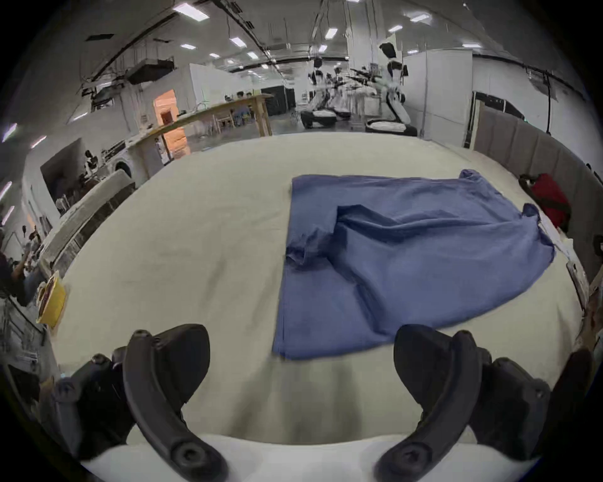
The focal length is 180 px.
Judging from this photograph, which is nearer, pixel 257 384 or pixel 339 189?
pixel 257 384

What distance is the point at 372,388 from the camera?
0.107 metres

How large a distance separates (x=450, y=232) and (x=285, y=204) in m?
0.283

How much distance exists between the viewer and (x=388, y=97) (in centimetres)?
165.7

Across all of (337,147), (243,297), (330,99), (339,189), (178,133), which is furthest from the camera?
(178,133)

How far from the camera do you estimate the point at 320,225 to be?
251mm

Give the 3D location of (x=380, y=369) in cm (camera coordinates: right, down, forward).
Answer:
(6.8, 11.0, 11.7)

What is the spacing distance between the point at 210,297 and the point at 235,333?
59 mm

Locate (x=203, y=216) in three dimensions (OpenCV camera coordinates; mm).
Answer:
(-194, -50, 317)

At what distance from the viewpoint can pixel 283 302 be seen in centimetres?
17.5

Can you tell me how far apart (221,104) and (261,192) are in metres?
1.602

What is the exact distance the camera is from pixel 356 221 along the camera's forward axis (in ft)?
0.786

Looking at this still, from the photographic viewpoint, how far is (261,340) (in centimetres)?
14.9

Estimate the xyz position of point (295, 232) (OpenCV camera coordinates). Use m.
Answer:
(-0.010, -0.014, 0.250)

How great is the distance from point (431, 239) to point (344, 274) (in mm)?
143

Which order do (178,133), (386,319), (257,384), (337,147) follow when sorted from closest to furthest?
(257,384) → (386,319) → (337,147) → (178,133)

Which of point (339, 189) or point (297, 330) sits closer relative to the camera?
point (297, 330)

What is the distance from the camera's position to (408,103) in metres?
2.444

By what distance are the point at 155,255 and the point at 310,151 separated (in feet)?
1.736

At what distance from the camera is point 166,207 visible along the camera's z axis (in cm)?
38.7

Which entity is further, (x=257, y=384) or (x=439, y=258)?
(x=439, y=258)

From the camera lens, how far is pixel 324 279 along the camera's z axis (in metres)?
0.190

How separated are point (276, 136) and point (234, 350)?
95.2 centimetres
